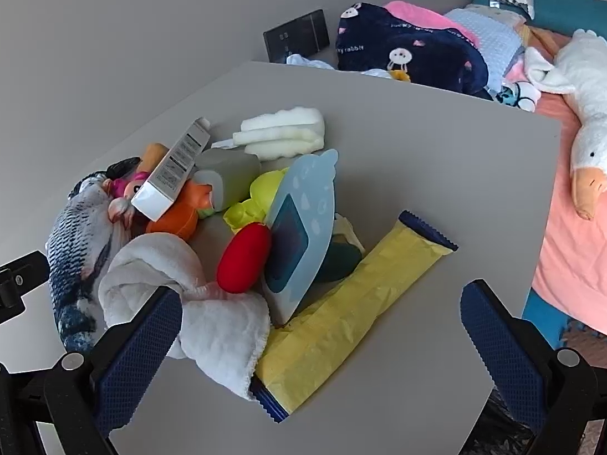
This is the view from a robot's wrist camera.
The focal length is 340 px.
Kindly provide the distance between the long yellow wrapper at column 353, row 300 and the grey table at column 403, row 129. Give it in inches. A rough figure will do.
About 8in.
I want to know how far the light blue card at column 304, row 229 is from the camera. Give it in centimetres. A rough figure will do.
I'd say 18cm.
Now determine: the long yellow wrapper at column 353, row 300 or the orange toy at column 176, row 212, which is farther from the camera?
That's the orange toy.
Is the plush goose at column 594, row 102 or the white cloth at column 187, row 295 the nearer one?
The white cloth is in front.
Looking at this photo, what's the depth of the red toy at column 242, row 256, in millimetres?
About 190mm from the camera.
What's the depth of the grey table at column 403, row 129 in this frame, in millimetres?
329mm or so.
